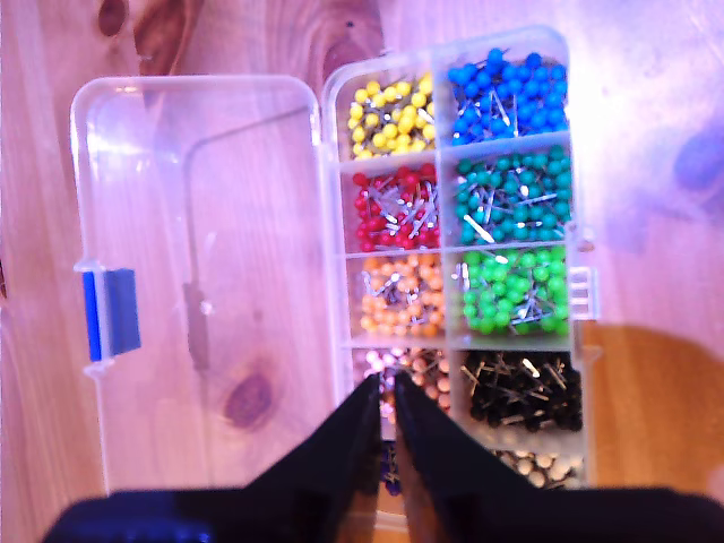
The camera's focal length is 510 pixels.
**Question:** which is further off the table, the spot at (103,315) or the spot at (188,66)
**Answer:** the spot at (103,315)

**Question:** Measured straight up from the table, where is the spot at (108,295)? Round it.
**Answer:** approximately 4 cm

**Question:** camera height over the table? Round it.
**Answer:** approximately 15 cm

